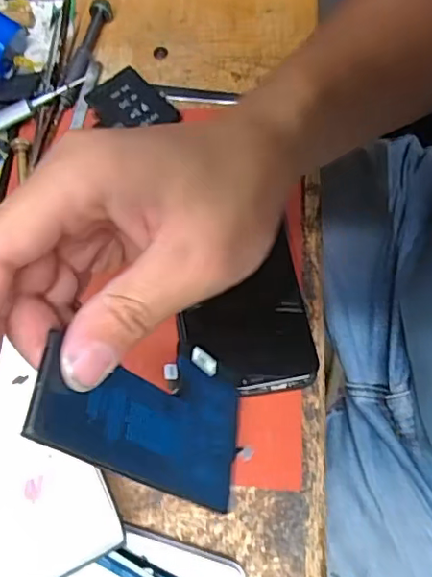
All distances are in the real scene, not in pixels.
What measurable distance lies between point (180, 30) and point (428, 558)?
1.519ft

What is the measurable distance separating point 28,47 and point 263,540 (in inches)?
15.32

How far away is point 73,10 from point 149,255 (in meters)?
0.327

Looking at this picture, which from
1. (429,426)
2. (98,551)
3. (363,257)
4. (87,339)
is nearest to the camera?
(87,339)

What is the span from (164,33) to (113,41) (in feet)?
0.132

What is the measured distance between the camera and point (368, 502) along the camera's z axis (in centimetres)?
48.3

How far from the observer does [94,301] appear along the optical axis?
18.9 cm

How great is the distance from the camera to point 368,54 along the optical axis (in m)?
0.260

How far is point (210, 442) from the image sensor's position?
23.9 cm

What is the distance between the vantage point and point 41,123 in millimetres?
391

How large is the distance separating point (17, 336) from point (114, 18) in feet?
1.062

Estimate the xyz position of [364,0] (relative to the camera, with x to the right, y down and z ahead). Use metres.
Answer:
(0.071, -0.141, 0.286)

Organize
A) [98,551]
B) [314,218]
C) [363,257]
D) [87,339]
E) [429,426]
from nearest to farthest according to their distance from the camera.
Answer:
1. [87,339]
2. [98,551]
3. [314,218]
4. [429,426]
5. [363,257]

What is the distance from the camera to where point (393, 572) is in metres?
0.455

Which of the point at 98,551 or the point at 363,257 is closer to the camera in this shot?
the point at 98,551

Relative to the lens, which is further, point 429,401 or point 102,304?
point 429,401

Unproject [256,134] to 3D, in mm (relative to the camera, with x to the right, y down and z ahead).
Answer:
(14, -57, 213)

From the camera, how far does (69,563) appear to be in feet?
0.930

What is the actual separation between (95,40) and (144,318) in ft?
1.012

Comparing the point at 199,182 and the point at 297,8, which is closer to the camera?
the point at 199,182

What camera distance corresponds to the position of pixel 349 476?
1.650 feet

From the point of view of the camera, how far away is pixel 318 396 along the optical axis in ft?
1.114

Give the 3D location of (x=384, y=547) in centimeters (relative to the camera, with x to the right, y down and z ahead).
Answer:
(13.7, 21.4, 46.3)
